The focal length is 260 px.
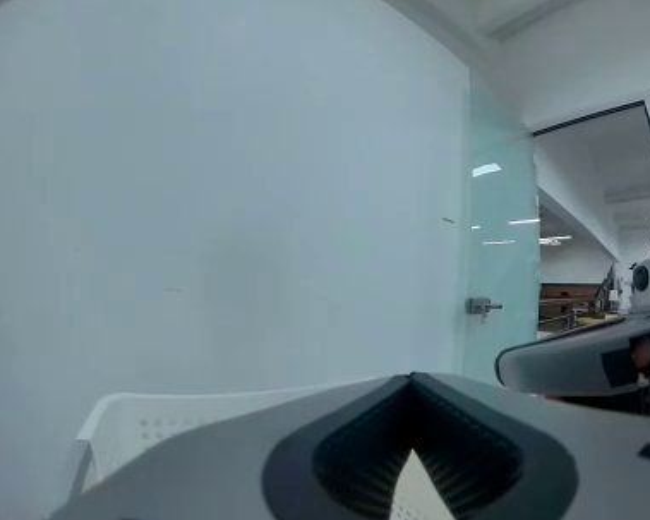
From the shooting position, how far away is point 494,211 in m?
1.235

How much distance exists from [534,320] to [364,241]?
1.421 m

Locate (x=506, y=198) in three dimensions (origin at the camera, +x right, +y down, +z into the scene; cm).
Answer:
(108.5, -38.3, 128.3)

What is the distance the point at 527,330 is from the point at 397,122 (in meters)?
1.521

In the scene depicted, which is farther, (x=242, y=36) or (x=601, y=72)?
(x=601, y=72)

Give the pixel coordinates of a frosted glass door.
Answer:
(499, 268)

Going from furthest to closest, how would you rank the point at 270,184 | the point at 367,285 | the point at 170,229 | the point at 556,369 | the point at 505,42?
the point at 505,42
the point at 367,285
the point at 270,184
the point at 170,229
the point at 556,369

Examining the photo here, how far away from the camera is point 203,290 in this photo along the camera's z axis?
29.52 inches

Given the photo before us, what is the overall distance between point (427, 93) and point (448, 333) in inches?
48.12

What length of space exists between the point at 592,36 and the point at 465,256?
2.161m

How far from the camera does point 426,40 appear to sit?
1.103 metres

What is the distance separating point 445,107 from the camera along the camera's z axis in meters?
1.137

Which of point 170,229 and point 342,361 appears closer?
point 170,229

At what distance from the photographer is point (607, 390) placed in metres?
0.068

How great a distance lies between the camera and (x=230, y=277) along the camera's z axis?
0.778m

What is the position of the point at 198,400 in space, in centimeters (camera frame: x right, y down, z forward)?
(-14.9, 15.4, 27.8)

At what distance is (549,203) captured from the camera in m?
2.124

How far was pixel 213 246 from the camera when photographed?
0.762 metres
